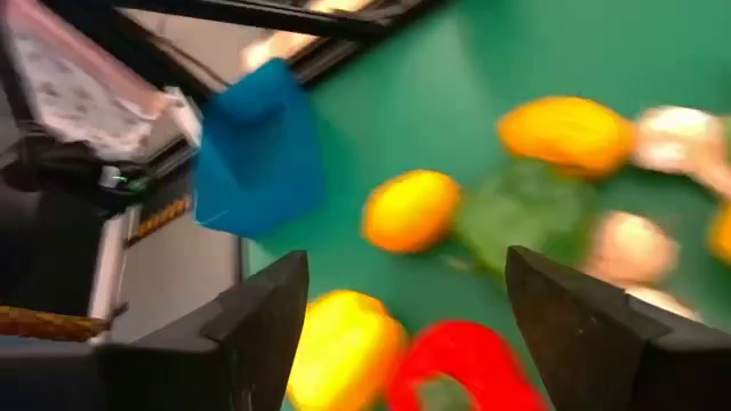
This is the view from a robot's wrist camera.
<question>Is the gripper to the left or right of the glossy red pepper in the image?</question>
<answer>left</answer>
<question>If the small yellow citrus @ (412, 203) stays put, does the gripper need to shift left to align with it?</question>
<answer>Nope</answer>
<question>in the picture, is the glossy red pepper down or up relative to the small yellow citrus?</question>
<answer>down</answer>
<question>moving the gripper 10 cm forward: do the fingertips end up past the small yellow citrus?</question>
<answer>Nope</answer>
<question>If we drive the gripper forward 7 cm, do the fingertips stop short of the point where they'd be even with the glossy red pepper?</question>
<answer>Nope</answer>
